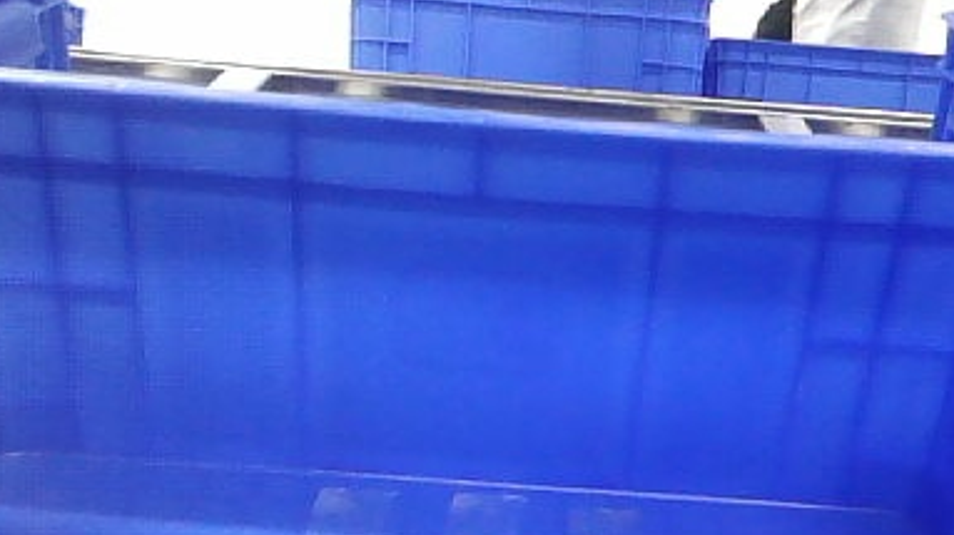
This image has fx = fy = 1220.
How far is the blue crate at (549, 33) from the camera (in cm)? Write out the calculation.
Actual span ≈ 32.8 cm
Edge pixels: (351, 16), (703, 45)
Span in pixels = sqrt((703 - 351)^2 + (45 - 16)^2) = 353 px
Distance = focal length * actual span / span in pixels = 1220 * 32.8 / 353 = 113.4 cm
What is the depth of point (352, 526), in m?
0.463
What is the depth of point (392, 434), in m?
0.482
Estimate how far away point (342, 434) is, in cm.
48.2
